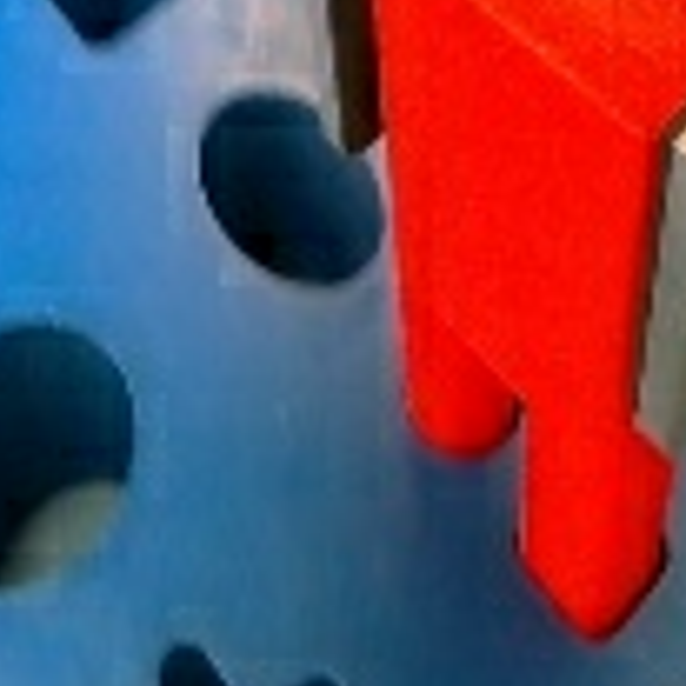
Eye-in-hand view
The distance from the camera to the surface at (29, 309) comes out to 21.4 cm.
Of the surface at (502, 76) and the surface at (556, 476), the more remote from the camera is the surface at (556, 476).
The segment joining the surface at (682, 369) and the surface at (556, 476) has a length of 3.9 cm.
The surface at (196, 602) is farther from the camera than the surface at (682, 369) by 6.6 cm.
